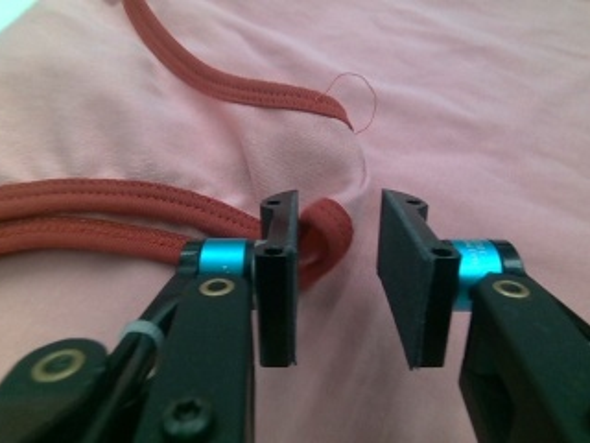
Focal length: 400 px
Operator: The surface at [325, 314] nearer to the lens than the red strap near [325, 233]? Reply YES or NO.
Robot: NO.
Operator: For this image, determine the depth of the surface at [428, 185]. (in centimeters)
Robot: 13.9 cm.
Operator: Work out which of the surface at [253, 191] and the surface at [10, 72] is closer to the camera.
Robot: The surface at [253, 191].
Operator: What's the range from the camera to the surface at [579, 259]? (in centimeters)
Robot: 13.0 cm.
